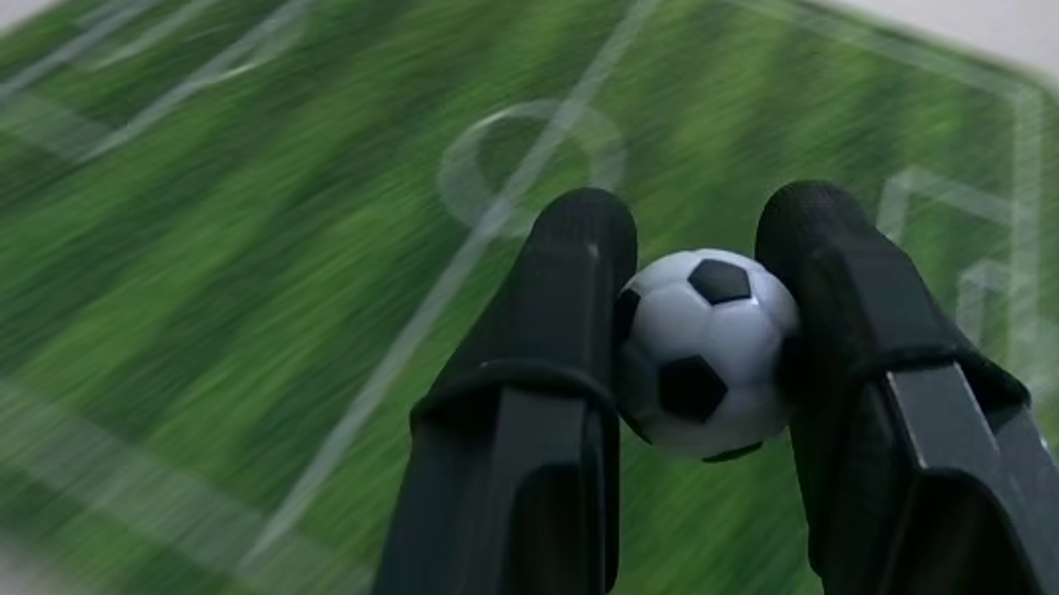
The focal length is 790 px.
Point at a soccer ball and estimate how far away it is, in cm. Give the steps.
Location: (701, 351)
Edges: (704, 458), (710, 249)
Size in the image = sqrt((710 - 704)^2 + (458 - 249)^2) = 209 px
Physical size ≈ 2.1 cm
Depth = focal length * physical size / size in the image = 790 * 2.1 / 209 = 7.9 cm
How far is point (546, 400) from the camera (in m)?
0.060
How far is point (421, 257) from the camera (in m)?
0.151
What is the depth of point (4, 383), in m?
0.123
